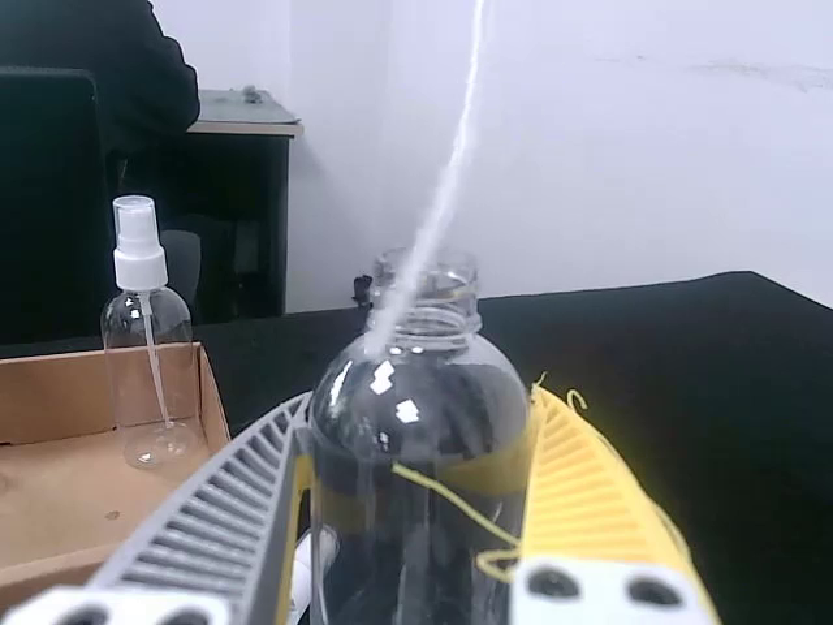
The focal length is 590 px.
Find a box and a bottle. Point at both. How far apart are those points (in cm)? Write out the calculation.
Box: pixel (73, 500), depth ≈ 29.9 cm
Bottle: pixel (146, 322), depth ≈ 30.2 cm
Offset across the image ≈ 9.6 cm
Depth offset = 30.2 − 29.9 = 0.3 cm
Total distance = √(offset across the image² + depth offset²) = √(9.6² + 0.3²) = 9.6 cm
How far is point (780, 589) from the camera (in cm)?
29.1
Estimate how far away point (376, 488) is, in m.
0.104
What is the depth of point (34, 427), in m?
0.337
